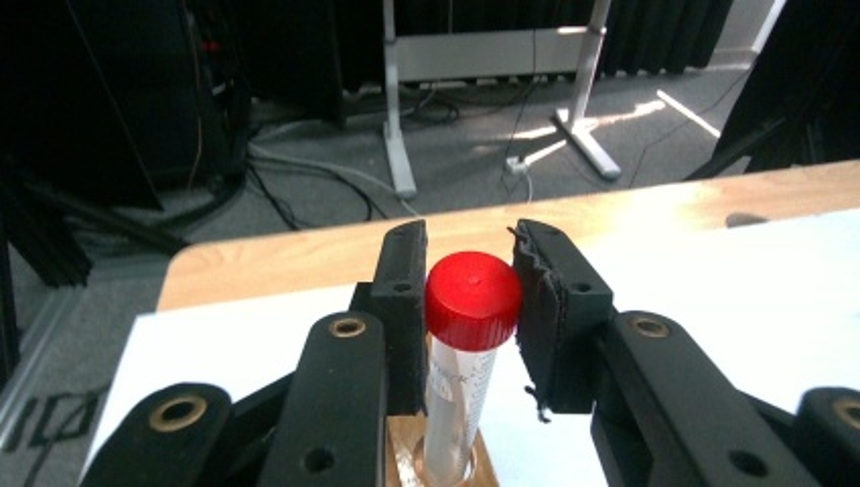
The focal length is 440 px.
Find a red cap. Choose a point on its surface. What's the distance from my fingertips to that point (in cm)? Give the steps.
Where the fingertips would meet: at (467, 273), depth ≈ 11.4 cm
Red cap: at (473, 295), depth ≈ 8.8 cm
Ahead = object depth - fingertip depth = 8.8 - 11.4 = -2.6 cm
Right of the fingertips ≈ -0.1 cm
Down from the fingertips ≈ 0.3 cm
Total distance = sqrt(ahead^2 + right^2 + down^2) = sqrt((-2.6)^2 + (-0.1)^2 + 0.3^2) = 2.6 cm
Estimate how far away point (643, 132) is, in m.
1.78
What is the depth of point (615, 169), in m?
1.53
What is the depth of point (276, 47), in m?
1.56
